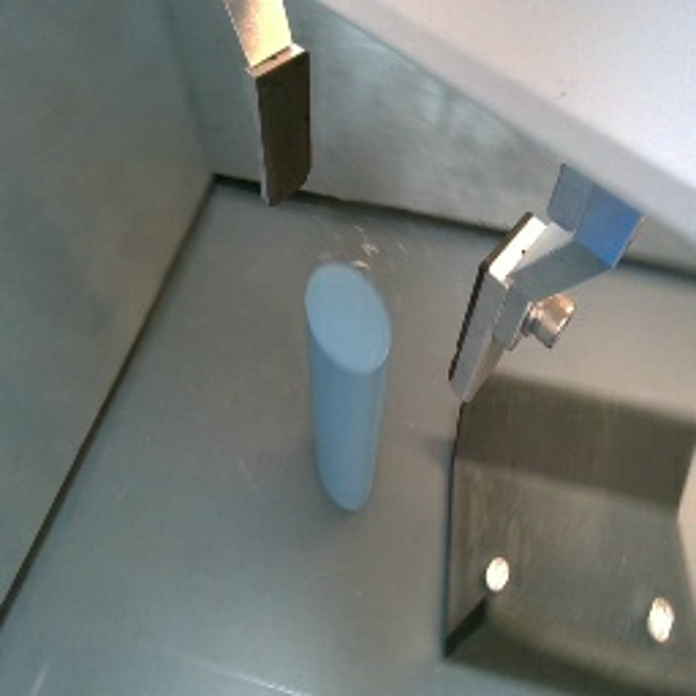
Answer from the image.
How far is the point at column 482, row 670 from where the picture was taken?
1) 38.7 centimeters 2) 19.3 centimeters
2)
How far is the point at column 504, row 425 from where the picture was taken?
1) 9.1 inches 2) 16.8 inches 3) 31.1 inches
1)
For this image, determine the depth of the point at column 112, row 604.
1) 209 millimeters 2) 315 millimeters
1)
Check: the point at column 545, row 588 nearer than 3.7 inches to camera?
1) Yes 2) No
2)
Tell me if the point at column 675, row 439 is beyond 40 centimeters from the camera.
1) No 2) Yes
1)
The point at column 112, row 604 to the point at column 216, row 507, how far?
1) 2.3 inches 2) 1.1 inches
1)
